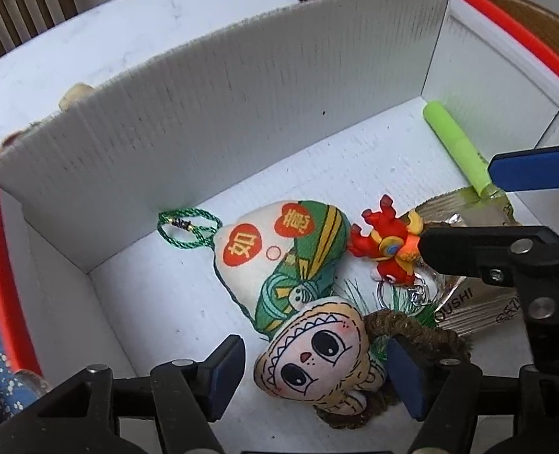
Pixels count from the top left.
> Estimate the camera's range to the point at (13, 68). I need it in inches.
14.0
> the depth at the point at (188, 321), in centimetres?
21.2
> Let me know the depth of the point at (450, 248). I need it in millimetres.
130
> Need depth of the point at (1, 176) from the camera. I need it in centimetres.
14.2
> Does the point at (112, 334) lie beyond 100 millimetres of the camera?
Yep
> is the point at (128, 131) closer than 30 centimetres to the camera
Yep
